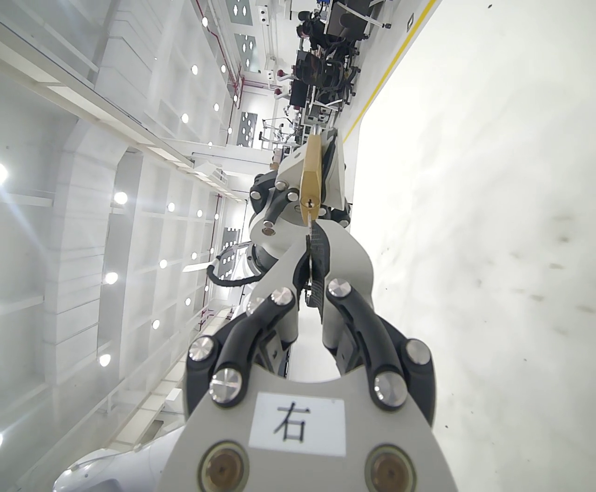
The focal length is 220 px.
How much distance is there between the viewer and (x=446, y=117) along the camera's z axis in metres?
0.257

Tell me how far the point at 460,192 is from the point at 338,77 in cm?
484.7

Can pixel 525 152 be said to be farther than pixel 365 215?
No

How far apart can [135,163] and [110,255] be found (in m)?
1.617

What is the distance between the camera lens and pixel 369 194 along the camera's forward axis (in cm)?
48.4

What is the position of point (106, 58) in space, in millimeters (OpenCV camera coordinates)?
(-2625, -2326, 2642)

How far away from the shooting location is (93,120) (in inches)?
101.46

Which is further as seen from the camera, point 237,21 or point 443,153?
point 237,21

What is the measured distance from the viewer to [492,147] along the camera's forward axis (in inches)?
7.49

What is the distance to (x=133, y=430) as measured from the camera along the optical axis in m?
3.640

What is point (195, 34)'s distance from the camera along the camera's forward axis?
432.1cm

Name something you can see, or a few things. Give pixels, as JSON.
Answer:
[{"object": "keyhole", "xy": [309, 203]}]

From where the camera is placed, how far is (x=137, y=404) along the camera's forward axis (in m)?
4.132

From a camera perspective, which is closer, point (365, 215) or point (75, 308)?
point (365, 215)

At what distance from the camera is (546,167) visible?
143 millimetres

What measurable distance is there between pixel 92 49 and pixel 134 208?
7.705 ft

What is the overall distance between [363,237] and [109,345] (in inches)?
198.05

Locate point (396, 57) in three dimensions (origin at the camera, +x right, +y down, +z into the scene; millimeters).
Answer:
(970, -1813, 2209)
